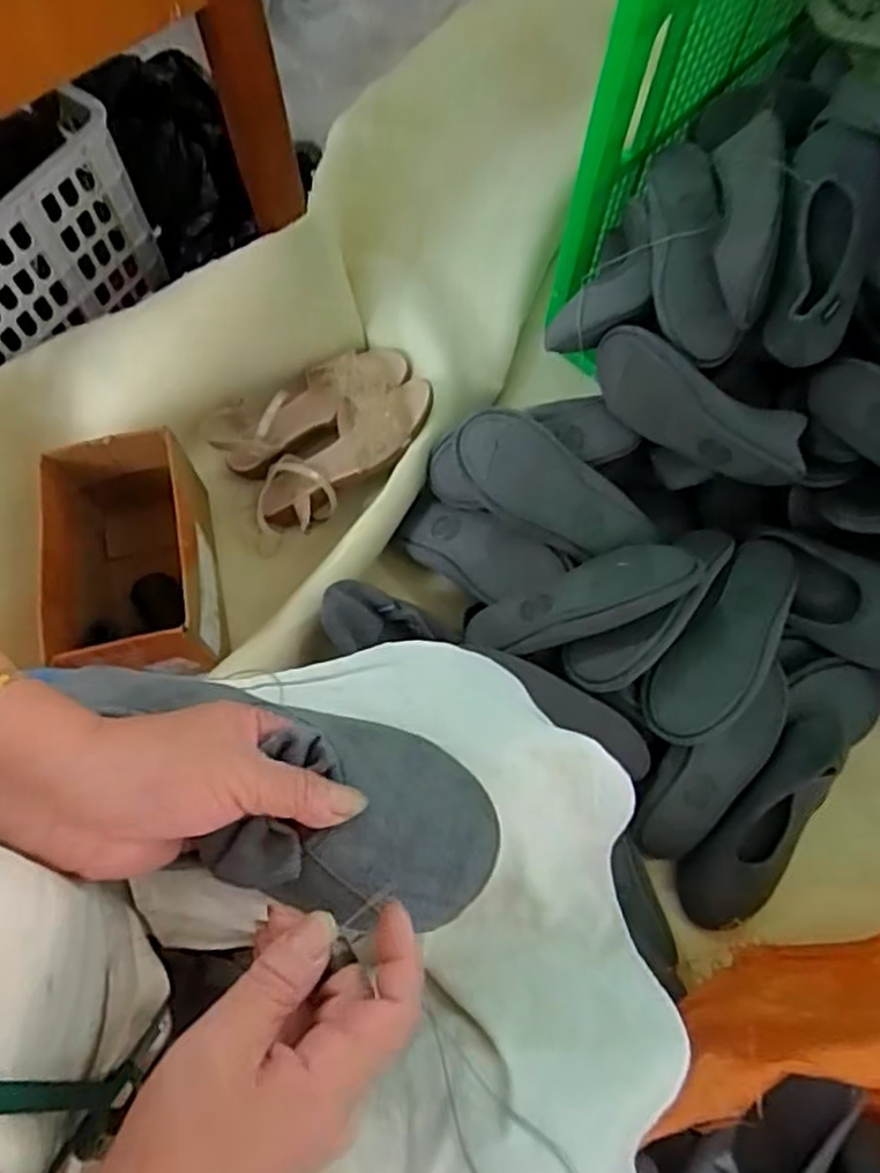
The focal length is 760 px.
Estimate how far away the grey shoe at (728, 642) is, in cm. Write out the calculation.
Edges: (791, 552), (659, 737)
Physical span parallel to the image plane ≈ 22.8 cm
Span in pixels = sqrt((791 - 659)^2 + (737 - 552)^2) = 227 px
Distance = focal length * physical span / span in pixels = 760 * 22.8 / 227 = 76.3 cm
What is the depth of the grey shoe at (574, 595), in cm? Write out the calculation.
Edges: (477, 648), (691, 553)
Physical span parallel to the image plane ≈ 23.2 cm
Span in pixels = sqrt((691 - 477)^2 + (648 - 553)^2) = 234 px
Distance = focal length * physical span / span in pixels = 760 * 23.2 / 234 = 75.4 cm
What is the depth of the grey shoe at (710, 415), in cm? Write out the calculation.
Edges: (596, 357), (805, 471)
Physical span parallel to the image plane ≈ 24.2 cm
Span in pixels = sqrt((805 - 596)^2 + (471 - 357)^2) = 238 px
Distance = focal length * physical span / span in pixels = 760 * 24.2 / 238 = 77.3 cm
